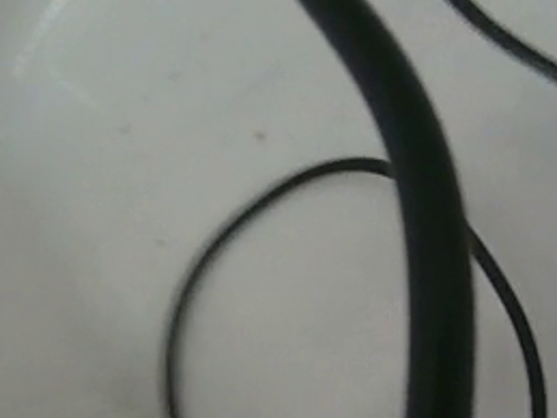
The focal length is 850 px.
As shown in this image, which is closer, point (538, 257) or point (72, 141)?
point (538, 257)

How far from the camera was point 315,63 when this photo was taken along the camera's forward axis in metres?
0.19

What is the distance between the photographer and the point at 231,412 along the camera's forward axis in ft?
0.61

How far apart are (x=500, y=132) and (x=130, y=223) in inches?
3.40

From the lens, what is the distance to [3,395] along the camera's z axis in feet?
0.52

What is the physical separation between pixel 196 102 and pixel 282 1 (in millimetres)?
30

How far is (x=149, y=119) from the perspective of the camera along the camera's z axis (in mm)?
205

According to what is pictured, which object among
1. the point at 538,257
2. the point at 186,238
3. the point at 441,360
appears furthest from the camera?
the point at 186,238

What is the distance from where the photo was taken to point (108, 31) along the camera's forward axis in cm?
21.2

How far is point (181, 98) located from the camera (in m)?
0.20

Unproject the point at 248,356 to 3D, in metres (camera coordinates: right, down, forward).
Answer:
(-0.007, 0.033, 0.186)

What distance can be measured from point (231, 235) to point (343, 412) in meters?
0.05

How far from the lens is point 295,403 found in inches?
7.11

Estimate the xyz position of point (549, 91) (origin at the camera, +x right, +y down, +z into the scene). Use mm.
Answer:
(56, -24, 174)

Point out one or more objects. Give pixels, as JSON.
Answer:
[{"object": "black cable", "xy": [426, 347]}]

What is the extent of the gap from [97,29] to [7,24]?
0.067 feet

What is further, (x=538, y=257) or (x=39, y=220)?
(x=39, y=220)

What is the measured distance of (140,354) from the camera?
0.633ft
